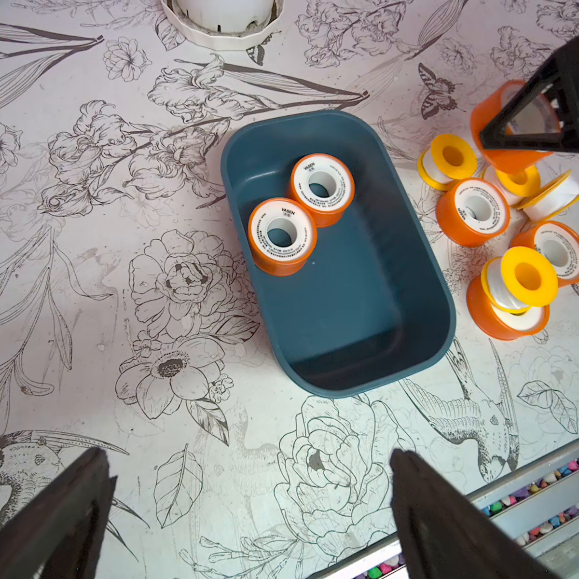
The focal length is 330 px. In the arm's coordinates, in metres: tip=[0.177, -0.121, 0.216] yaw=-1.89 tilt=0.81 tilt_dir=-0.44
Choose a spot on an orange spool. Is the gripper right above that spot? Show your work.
Orange spool: at (549, 238)
Spot straight below the gripper: (223, 425)
Error right in the picture ≈ 0.359 m
Error up in the picture ≈ 0.180 m
Picture right, in the arm's axes = (cos(yaw), sin(yaw)) = (cos(-1.89), sin(-1.89)) = (-0.314, -0.949)
Picture up, in the arm's axes = (-sin(yaw), cos(yaw)) = (0.949, -0.314)
Move = error right · picture right + error up · picture up = 0.359 · (-0.314, -0.949) + 0.180 · (0.949, -0.314) = (0.058, -0.397) m
Goal = tip + move = (0.177, -0.121) + (0.058, -0.397) = (0.235, -0.518) m
Length of the move = √(0.058² + (-0.397)²) = 0.401 m
Lined up (within 0.02 m)? 0.401 ≥ 0.02, so no
